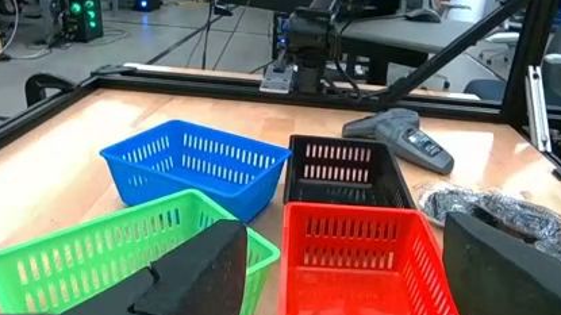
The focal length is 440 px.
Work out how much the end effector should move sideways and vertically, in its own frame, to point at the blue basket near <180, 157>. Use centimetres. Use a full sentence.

The gripper should go 15 centimetres to the left and 13 centimetres down.

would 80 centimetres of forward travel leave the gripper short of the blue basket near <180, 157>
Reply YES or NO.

NO.

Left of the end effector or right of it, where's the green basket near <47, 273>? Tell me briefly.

For the green basket near <47, 273>, it's left.

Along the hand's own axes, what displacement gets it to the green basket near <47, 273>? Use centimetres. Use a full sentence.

Go 18 centimetres to the left, 12 centimetres down and 15 centimetres forward.

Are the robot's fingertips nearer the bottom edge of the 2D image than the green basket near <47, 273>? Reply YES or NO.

NO.

